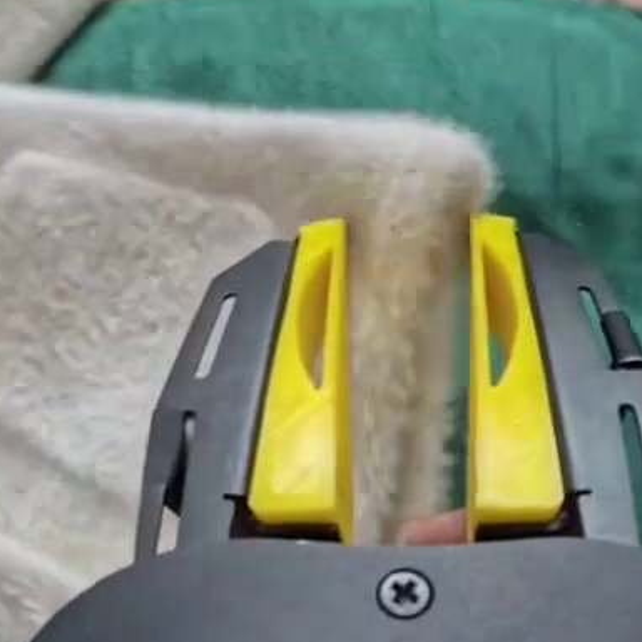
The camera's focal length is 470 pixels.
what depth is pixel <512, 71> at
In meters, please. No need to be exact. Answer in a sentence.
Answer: Pixel <512, 71> sits 0.20 m from the camera.
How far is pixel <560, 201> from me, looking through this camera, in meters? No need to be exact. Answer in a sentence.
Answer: The distance between the lens and pixel <560, 201> is 0.18 m.
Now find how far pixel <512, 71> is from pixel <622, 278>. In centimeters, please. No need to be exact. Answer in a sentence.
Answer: Pixel <622, 278> and pixel <512, 71> sit about 12 cm from each other.
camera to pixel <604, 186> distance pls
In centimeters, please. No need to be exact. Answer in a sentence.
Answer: Along the camera's viewing axis, pixel <604, 186> is 18 cm out.
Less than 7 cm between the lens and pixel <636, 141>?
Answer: no
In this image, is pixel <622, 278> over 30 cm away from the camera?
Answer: no
